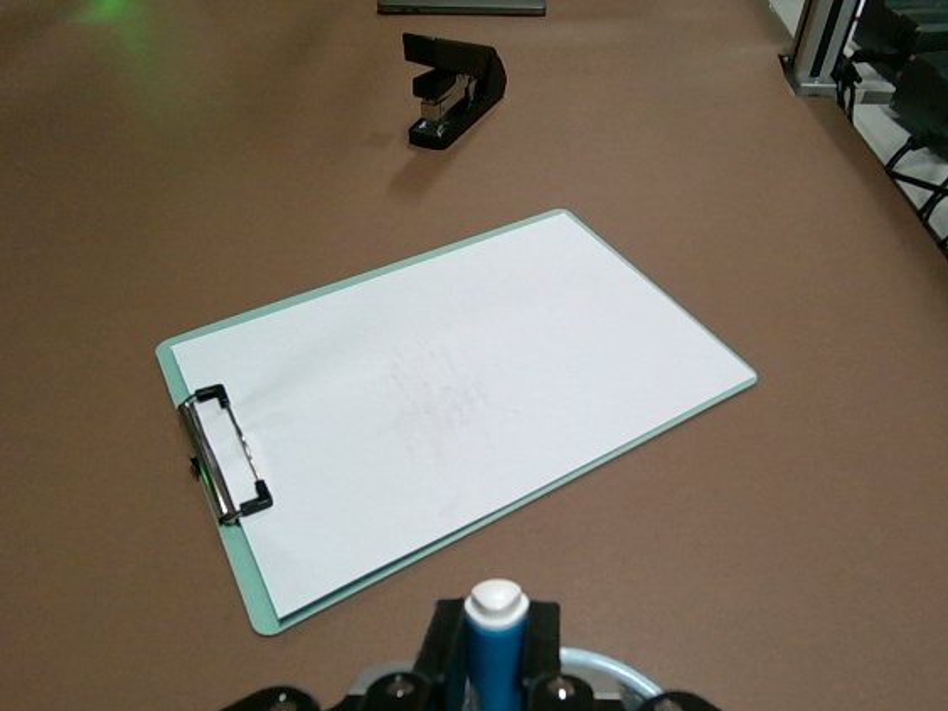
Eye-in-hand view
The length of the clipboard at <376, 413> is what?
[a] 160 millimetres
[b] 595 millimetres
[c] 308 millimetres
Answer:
[c] 308 millimetres
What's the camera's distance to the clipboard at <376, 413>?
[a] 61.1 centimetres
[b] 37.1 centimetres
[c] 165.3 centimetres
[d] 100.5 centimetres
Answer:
[b] 37.1 centimetres
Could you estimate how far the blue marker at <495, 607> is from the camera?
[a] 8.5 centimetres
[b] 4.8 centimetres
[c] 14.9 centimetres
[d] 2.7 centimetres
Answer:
[c] 14.9 centimetres
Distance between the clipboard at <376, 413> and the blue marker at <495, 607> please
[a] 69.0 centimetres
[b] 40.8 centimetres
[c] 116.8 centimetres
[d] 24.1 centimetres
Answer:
[d] 24.1 centimetres
